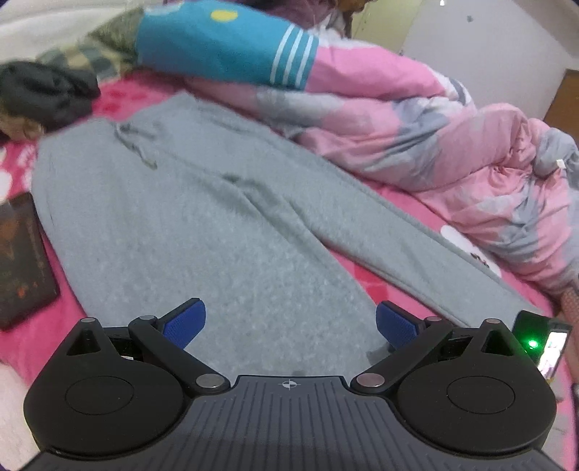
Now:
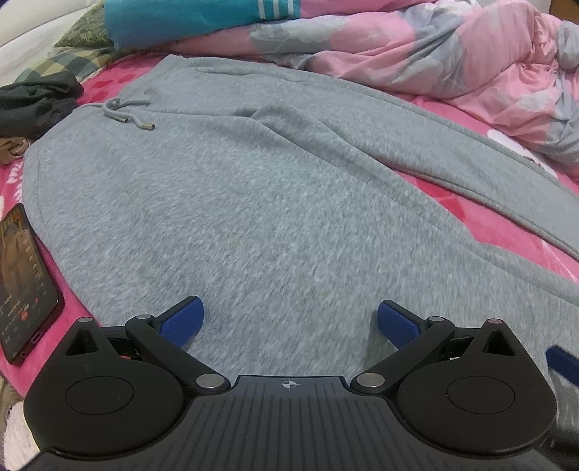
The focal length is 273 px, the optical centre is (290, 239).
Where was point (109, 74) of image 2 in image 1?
[125, 86]
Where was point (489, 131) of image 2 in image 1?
[443, 226]
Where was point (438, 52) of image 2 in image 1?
[414, 150]
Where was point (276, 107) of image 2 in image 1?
[256, 182]
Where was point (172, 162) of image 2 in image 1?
[164, 204]
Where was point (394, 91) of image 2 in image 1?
[364, 177]
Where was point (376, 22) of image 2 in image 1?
[368, 111]
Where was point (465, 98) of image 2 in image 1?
[430, 193]
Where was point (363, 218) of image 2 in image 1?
[299, 289]
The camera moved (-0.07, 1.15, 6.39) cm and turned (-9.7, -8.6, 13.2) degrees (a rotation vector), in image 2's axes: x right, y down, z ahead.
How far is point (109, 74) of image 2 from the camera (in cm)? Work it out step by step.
In image 1: (125, 86)
Lens distortion: too large to triangulate
Depth ≈ 43.8 cm
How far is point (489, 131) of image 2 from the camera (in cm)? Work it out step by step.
In image 1: (443, 226)
Lens distortion: too large to triangulate
Depth ≈ 37.8 cm
